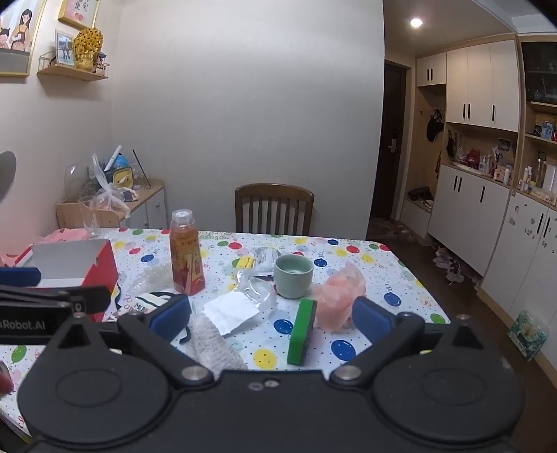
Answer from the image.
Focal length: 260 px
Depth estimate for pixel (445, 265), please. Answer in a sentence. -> Pixel (445, 265) lies at roughly 218.4 centimeters from the camera.
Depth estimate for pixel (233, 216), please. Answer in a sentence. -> Pixel (233, 216) lies at roughly 157.7 centimeters from the camera.
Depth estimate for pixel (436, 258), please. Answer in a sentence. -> Pixel (436, 258) lies at roughly 234.6 centimeters from the camera.
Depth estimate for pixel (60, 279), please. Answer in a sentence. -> Pixel (60, 279) lies at roughly 54.4 centimeters from the camera.
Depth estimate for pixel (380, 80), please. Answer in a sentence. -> Pixel (380, 80) lies at roughly 127.6 centimeters from the camera.
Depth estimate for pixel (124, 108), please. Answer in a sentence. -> Pixel (124, 108) lies at roughly 124.1 centimeters from the camera.
